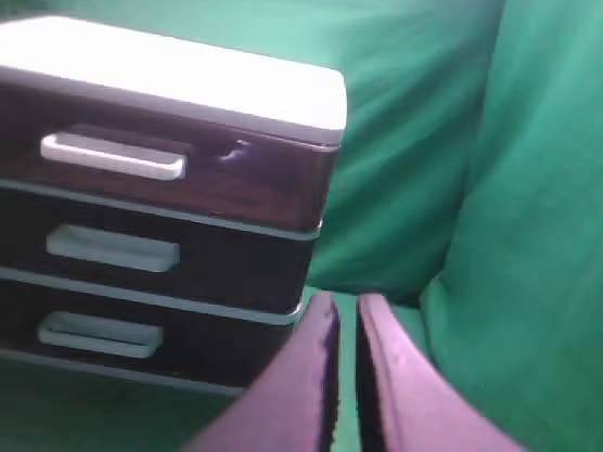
[request] Is the white handle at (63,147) more than 40 mm in width? Return JSON.
[reply] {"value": false}
[request] In the camera's frame, what displacement brings the white handle at (63,147) to where the top drawer at (102,120) is? Give left/right, up/down and forward/back. I need it in millimeters. Use signs: + is right and up and forward. Return JSON.
[reply] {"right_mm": 23, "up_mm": 21, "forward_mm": 11}
